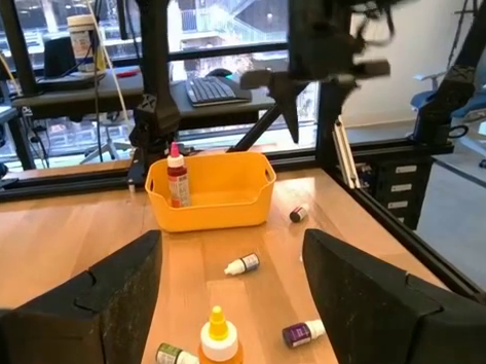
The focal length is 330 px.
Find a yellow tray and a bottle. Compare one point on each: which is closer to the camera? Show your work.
Yellow tray: pixel (230, 176), depth ~ 62.4 cm
Bottle: pixel (219, 351), depth ~ 23.5 cm
Depths: 23.5 < 62.4
Closer: bottle
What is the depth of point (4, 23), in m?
0.90
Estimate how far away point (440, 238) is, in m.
1.71
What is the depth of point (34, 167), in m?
2.23
